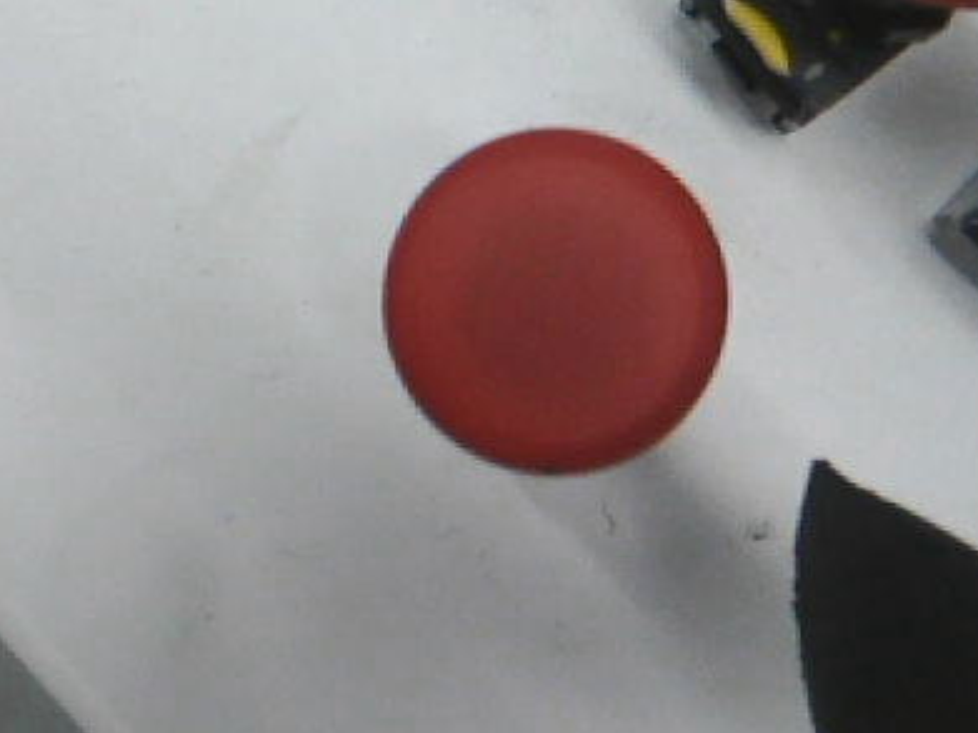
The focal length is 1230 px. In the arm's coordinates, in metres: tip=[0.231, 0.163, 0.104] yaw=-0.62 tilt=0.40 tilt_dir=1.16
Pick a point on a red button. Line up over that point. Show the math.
Red button: at (556, 271)
Where the gripper would land: (407, 520)
Offset right in the picture ~ 0.018 m
Offset up in the picture ~ 0.039 m
Picture right, in the arm's axes = (cos(yaw), sin(yaw)) = (cos(-0.62), sin(-0.62)) = (0.814, -0.581)
Picture up, in the arm's axes = (-sin(yaw), cos(yaw)) = (0.581, 0.814)
Move = offset right * picture right + offset up * picture up = 0.018 * (0.814, -0.581) + 0.039 * (0.581, 0.814) = (0.037, 0.021) m
Target = tip + move = (0.231, 0.163) + (0.037, 0.021) = (0.268, 0.184) m
Length of the move = sqrt(0.037**2 + 0.021**2) = 0.043 m
Lined up before the move (within 0.02 m)? 0.043 >= 0.02, so no
